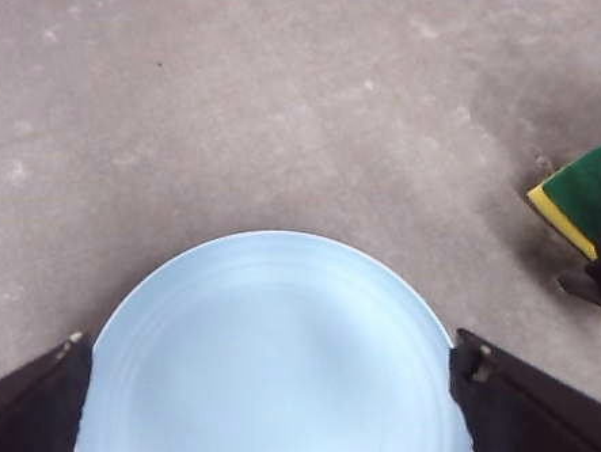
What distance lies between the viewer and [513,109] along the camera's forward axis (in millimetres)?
463

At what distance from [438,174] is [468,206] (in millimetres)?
31

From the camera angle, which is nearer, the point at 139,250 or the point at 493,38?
the point at 139,250

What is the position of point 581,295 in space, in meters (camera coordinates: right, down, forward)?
(0.163, 0.040, 0.369)

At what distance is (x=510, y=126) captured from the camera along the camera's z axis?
1.490 ft

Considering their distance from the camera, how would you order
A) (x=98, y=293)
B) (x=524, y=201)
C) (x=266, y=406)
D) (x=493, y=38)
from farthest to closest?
(x=493, y=38)
(x=524, y=201)
(x=98, y=293)
(x=266, y=406)

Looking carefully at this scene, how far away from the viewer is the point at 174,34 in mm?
478

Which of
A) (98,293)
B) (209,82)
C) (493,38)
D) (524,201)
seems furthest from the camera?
(493,38)

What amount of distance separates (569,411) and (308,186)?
1.067 feet

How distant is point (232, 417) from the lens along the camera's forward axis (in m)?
0.331

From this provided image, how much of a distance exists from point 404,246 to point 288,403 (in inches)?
4.99

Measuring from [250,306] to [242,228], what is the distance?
0.183 ft

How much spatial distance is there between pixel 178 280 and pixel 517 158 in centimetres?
25.1

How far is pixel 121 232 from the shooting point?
0.387m

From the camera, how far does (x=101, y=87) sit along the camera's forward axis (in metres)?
0.446

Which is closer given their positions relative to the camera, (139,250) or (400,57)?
(139,250)

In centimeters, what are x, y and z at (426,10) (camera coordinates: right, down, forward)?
(10.3, -17.6, 51.1)

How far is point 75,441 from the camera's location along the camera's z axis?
120mm

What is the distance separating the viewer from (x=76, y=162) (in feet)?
1.349

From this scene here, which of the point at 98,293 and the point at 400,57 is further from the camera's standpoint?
the point at 400,57

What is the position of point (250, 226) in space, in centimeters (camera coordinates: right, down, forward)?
(-3.2, 0.0, 39.6)

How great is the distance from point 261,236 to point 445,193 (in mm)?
134

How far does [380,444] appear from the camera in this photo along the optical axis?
0.330 meters
